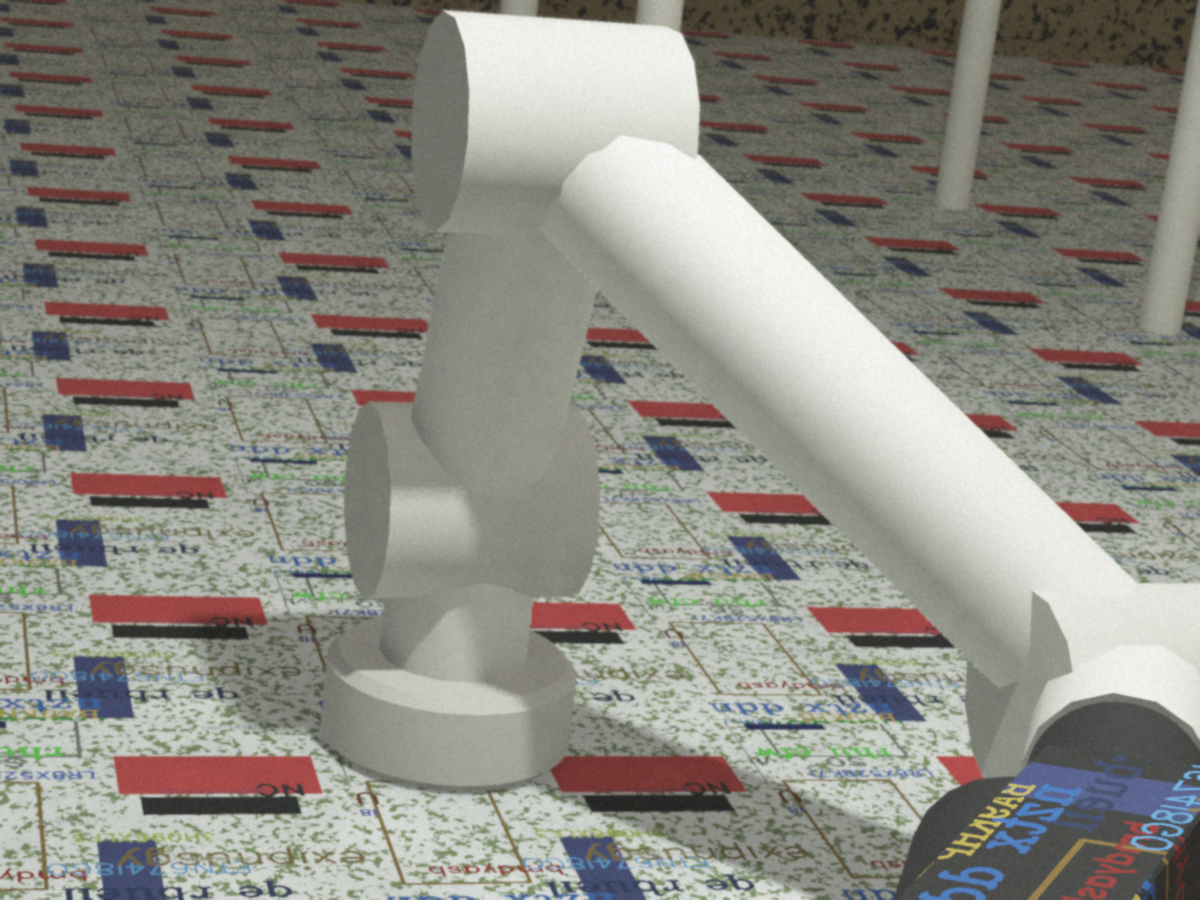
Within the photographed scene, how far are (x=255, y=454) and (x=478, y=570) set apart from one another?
37.4 centimetres

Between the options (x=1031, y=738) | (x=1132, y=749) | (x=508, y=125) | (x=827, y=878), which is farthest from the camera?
(x=827, y=878)

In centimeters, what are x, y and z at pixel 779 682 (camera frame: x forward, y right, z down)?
(100.4, 7.2, 9.4)

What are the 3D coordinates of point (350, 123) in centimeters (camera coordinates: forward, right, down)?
(209.3, -21.0, -27.5)

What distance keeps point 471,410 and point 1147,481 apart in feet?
2.007

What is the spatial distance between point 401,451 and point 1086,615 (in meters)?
0.245

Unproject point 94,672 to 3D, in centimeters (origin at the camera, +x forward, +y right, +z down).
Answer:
(93.5, -19.0, 8.4)

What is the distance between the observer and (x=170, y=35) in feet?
8.005

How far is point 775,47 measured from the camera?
2871 millimetres

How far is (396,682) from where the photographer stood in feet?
2.851

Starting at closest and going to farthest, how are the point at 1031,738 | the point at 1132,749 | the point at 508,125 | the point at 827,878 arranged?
the point at 1132,749 < the point at 1031,738 < the point at 508,125 < the point at 827,878

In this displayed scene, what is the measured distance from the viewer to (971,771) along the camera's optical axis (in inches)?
37.01

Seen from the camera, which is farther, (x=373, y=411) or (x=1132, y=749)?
(x=373, y=411)

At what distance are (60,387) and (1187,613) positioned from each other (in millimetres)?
708

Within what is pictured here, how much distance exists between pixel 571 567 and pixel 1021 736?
0.627 feet

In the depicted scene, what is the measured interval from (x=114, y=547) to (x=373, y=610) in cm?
12.2

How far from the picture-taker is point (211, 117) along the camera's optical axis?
2047mm

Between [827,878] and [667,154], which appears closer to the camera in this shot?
[667,154]

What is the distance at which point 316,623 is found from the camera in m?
1.007

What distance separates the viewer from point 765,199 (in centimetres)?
198.1

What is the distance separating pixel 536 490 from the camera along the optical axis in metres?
0.856

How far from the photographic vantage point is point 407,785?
872 millimetres
